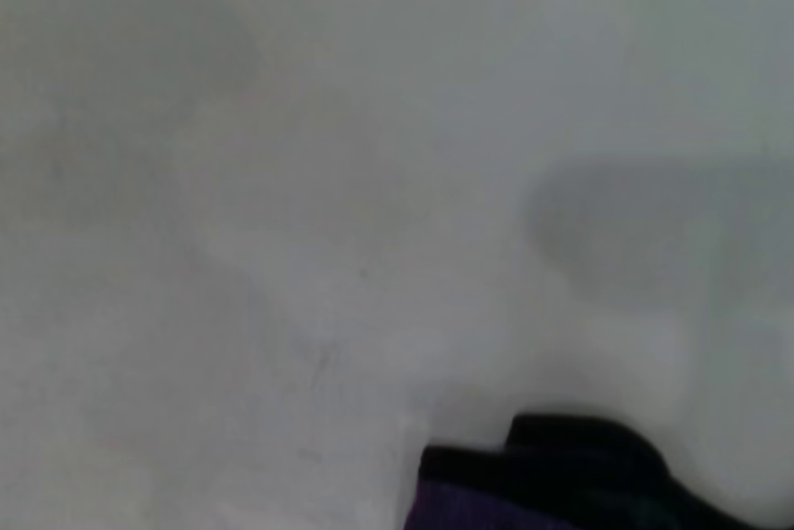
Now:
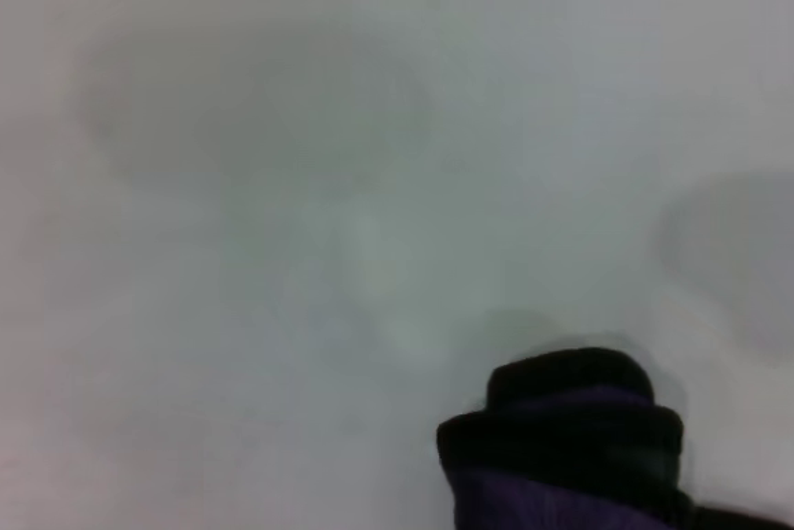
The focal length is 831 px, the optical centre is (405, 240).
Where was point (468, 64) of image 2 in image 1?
[411, 117]
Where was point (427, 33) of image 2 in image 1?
[373, 85]
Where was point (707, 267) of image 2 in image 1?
[617, 313]
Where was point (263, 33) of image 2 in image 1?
[216, 75]
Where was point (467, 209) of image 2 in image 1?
[409, 254]
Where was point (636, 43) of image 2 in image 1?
[560, 107]
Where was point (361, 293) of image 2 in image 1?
[312, 331]
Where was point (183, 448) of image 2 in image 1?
[141, 477]
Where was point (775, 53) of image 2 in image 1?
[677, 123]
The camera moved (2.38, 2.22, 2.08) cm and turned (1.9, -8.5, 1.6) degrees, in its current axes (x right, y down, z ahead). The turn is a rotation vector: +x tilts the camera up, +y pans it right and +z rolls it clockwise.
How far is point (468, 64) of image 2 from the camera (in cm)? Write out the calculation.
Match in image 1: (411, 117)
Lens distortion: small
Without the rotation = (411, 117) rotated by (-1.9, 8.5, -1.6) degrees = (532, 142)
Parallax in y = 142 - 64 = 78 px
Pixels from centre = 142 - 240 = -98 px
Depth = (focal length * move down - pixels from centre * move ahead) / parallax = (831 * 2.22 - (-98) * 2.08) / 78 = (1844.82 - (-203.84)) / 78 = 2048.66 / 78 = 26.3 cm
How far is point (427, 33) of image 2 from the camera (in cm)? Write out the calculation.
Match in image 1: (373, 85)
Lens distortion: small
Without the rotation = (373, 85) rotated by (-1.9, 8.5, -1.6) degrees = (493, 112)
Parallax in y = 112 - 33 = 79 px
Pixels from centre = 112 - 240 = -128 px
Depth = (focal length * move down - pixels from centre * move ahead) / parallax = (831 * 2.22 - (-128) * 2.08) / 79 = (1844.82 - (-266.24)) / 79 = 2111.06 / 79 = 26.7 cm
